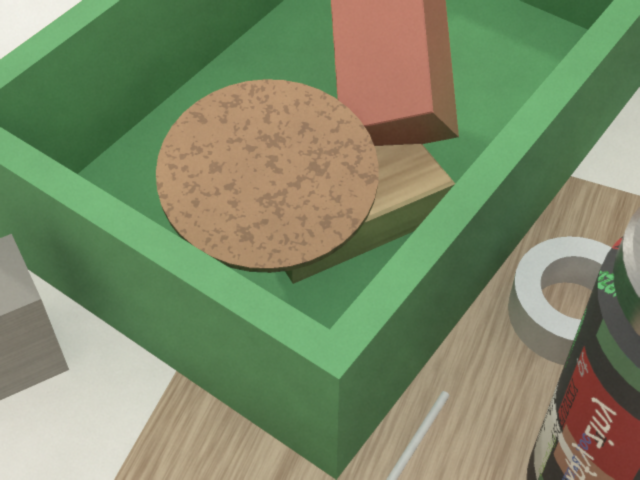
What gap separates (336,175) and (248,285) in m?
0.08

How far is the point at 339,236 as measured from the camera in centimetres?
38.2

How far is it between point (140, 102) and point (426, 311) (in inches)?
7.64

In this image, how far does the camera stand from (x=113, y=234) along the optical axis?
13.61 inches

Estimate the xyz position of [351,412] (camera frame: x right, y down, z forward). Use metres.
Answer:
(0.011, 0.060, 0.341)

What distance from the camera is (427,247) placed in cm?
34.2

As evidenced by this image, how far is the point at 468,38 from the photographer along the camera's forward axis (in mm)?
519

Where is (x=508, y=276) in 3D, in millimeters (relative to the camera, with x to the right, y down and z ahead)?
(82, 16, 427)

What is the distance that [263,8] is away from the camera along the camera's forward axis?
1.725 ft

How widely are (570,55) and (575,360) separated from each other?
161 millimetres

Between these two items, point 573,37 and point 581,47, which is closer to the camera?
point 581,47

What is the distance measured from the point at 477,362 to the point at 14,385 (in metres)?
0.19

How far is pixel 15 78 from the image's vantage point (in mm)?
396

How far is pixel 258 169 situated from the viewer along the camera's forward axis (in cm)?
39.6

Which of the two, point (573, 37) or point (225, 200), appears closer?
point (225, 200)

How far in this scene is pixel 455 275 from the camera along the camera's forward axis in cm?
37.0

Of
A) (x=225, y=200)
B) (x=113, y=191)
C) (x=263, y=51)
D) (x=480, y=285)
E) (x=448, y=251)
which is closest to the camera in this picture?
(x=448, y=251)
